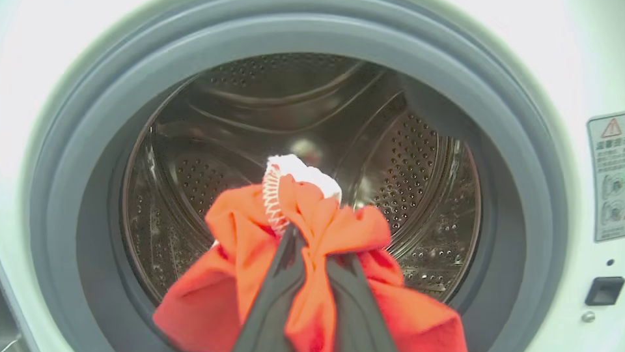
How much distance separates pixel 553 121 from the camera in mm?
167

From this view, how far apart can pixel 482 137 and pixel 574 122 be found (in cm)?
4.6

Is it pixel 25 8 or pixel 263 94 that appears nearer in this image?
pixel 25 8

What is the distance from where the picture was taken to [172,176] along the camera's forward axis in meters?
0.562

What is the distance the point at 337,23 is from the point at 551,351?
10.49 inches

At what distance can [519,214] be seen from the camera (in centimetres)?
18.4

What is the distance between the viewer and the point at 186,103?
51.2cm

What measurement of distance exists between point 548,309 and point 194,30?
272 mm

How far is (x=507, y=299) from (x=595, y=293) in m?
0.058

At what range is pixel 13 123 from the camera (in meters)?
0.163

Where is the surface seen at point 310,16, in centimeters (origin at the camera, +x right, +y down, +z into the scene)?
(-0.1, -7.2, 14.8)

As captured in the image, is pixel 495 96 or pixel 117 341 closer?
pixel 495 96

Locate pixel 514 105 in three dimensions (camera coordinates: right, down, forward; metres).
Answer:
(0.102, -0.035, 0.160)

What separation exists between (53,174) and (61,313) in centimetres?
9.7

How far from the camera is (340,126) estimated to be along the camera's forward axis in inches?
20.11

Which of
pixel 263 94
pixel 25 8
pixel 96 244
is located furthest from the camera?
pixel 263 94

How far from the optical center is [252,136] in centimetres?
53.2

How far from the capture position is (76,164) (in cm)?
16.7

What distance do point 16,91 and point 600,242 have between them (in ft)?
1.126

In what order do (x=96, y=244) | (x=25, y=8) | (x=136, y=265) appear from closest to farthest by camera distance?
1. (x=25, y=8)
2. (x=96, y=244)
3. (x=136, y=265)

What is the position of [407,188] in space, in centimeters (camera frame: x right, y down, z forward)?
(16.8, 2.4, 56.2)

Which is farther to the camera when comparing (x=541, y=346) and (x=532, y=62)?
(x=541, y=346)

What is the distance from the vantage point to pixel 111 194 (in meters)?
0.224
